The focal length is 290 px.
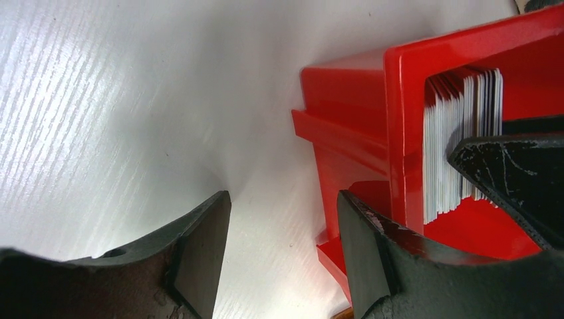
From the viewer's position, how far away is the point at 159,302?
0.065 meters

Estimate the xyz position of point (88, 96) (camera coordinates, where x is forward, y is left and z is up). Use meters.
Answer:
(0.114, 0.080, 0.026)

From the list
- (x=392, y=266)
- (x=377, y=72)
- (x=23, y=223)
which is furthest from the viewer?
(x=23, y=223)

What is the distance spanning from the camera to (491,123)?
0.113m

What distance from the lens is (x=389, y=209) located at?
109 mm

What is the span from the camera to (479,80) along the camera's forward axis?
0.105 meters

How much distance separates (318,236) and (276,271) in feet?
0.113

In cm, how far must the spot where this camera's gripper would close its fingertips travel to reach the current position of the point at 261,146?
2.8

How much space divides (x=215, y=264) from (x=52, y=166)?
0.254ft

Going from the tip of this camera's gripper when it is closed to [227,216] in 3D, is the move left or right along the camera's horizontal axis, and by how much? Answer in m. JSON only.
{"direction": "left", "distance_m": 0.027}

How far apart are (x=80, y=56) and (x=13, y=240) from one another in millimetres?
81

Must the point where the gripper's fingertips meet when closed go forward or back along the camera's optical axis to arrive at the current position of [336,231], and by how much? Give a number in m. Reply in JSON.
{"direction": "forward", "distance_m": 0.029}

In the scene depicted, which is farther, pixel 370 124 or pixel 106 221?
pixel 106 221

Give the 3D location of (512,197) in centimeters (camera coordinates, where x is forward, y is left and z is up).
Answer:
(9.8, -7.8, -1.3)

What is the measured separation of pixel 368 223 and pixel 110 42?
4.68 inches

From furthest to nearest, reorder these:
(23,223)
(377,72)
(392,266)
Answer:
(23,223)
(377,72)
(392,266)

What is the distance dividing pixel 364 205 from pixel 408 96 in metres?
0.049

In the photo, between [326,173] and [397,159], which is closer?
[397,159]

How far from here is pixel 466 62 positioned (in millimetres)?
90

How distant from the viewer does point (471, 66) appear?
11.1 cm

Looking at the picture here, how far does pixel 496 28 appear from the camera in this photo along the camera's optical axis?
92mm

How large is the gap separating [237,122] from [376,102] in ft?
0.233

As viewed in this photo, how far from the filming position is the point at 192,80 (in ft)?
0.422

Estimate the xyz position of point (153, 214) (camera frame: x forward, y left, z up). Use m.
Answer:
(0.139, 0.065, -0.027)

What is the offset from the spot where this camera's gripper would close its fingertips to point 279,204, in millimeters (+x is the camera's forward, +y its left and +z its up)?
(19, 2, -7)

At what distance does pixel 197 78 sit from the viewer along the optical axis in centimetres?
12.9

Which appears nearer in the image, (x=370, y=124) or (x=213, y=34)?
(x=370, y=124)
